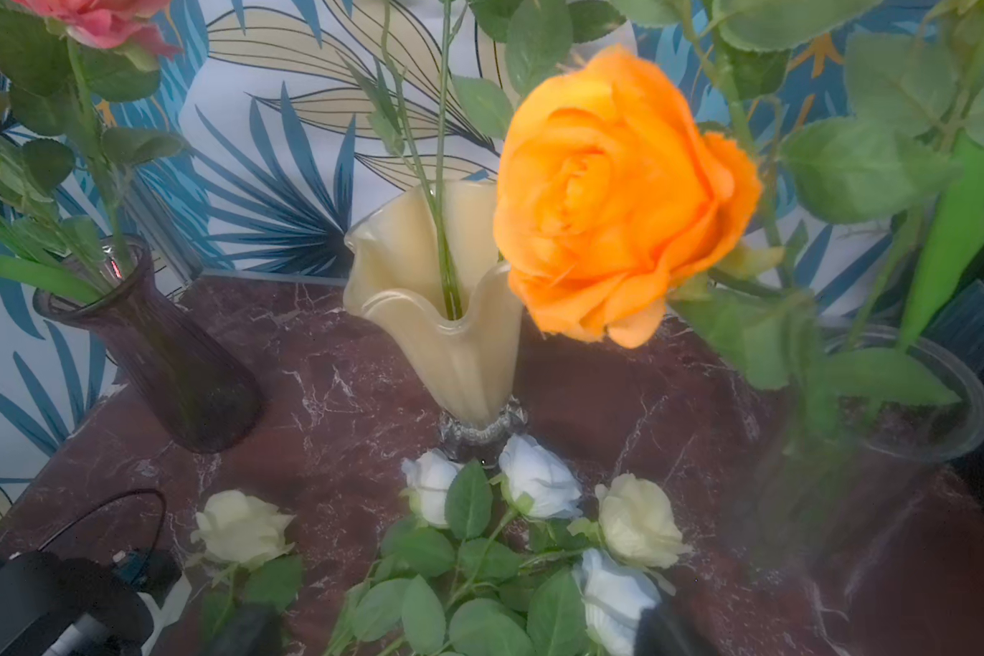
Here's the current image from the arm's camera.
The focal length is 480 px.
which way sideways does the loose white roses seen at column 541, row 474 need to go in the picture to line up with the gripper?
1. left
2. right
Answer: 1.
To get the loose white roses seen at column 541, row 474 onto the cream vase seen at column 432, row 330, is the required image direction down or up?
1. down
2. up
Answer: 2.
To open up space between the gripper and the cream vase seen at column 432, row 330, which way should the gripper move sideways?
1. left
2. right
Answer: 2.
